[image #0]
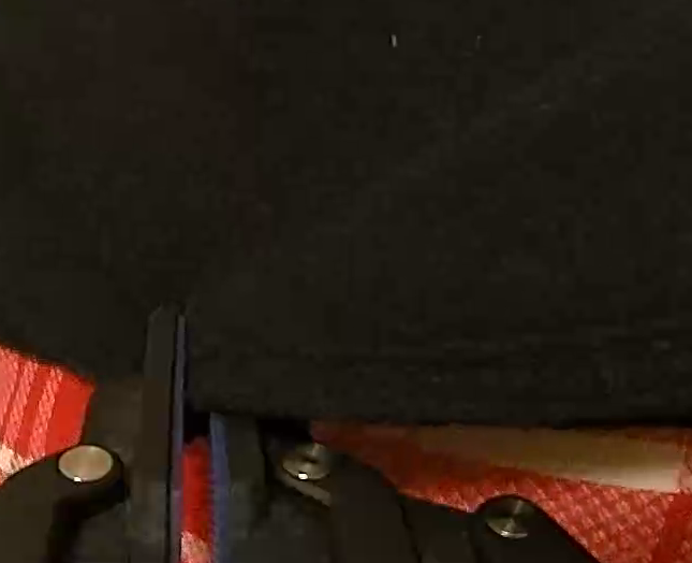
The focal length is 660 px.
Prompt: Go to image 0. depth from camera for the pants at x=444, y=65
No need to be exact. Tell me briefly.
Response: Roughly 0.12 metres from the viewpoint.

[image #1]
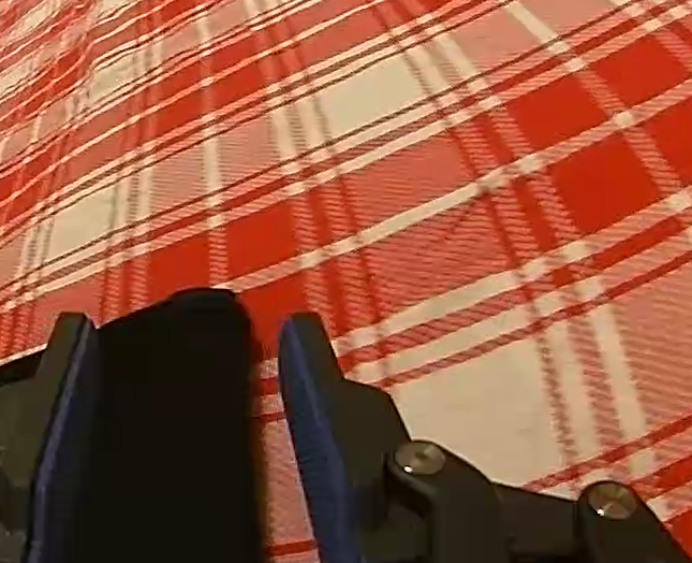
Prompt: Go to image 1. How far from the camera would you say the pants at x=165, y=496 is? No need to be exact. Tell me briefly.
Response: The camera is 0.21 metres from the pants at x=165, y=496.

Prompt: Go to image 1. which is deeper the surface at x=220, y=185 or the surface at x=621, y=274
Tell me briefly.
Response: The surface at x=220, y=185 lies farther out.

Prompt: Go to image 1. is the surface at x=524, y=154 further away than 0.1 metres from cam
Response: yes

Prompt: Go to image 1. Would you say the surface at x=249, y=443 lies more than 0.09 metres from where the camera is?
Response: yes

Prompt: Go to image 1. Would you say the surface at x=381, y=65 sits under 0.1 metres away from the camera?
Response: no

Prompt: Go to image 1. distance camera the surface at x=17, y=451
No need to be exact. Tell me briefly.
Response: 0.08 metres from the camera.

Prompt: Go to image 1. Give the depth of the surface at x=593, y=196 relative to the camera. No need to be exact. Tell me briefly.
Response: 0.22 metres or so.

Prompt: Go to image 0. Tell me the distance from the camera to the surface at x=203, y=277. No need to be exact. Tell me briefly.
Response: Estimated at 0.14 metres.

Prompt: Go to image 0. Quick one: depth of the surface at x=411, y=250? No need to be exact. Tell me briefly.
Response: It's about 0.11 metres away.

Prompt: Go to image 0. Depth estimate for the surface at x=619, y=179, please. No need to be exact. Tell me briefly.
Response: I'd say 0.10 metres.

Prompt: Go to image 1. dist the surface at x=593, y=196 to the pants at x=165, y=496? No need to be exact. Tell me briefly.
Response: approx 0.17 metres

